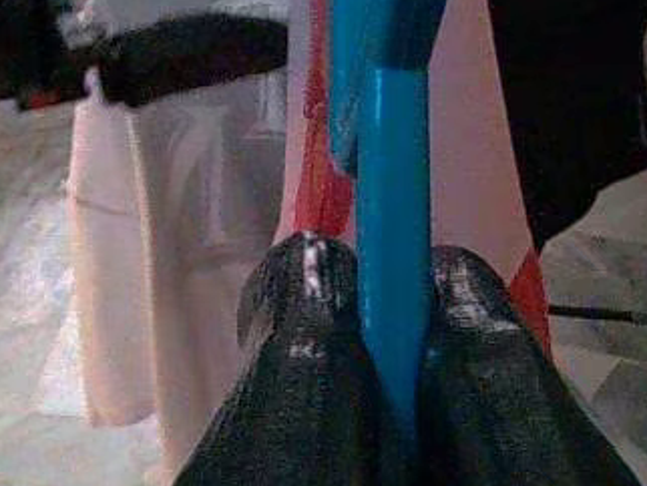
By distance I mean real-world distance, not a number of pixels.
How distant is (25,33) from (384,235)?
0.236 m

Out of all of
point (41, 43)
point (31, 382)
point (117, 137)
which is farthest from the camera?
point (31, 382)

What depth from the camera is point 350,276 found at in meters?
0.085

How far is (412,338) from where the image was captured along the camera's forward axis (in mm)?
75

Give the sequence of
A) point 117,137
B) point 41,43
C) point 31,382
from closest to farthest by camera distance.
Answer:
point 41,43 → point 117,137 → point 31,382

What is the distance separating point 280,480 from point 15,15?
0.837 feet

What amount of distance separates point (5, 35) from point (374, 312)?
0.239 metres

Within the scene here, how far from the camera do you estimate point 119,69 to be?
288 millimetres

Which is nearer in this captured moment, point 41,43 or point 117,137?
point 41,43

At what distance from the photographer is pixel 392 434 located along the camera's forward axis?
0.235 ft

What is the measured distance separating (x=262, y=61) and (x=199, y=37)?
0.027 metres

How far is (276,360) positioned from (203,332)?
2.177ft

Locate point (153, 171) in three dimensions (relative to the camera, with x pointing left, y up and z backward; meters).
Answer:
(0.137, 0.058, -0.644)

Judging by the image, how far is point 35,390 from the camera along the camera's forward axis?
121.1 centimetres

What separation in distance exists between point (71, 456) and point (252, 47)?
940mm

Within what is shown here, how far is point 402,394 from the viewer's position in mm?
73

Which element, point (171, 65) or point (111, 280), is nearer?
point (171, 65)

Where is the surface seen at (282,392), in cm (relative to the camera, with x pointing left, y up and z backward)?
(0.3, -1.2, -6.5)

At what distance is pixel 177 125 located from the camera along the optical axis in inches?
25.83

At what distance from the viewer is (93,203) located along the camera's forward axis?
2.226 feet

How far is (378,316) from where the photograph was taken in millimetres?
76

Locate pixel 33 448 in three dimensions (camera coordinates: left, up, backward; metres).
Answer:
(0.409, -0.289, -1.123)
